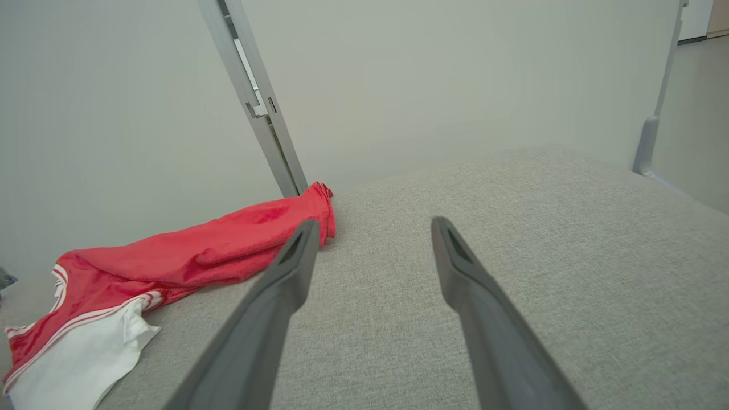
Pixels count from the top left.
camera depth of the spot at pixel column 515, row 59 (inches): 25.2
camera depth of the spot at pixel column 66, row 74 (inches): 23.3
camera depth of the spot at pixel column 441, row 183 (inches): 15.9
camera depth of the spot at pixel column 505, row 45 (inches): 24.6
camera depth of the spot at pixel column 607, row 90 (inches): 26.9
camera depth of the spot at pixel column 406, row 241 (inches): 11.9
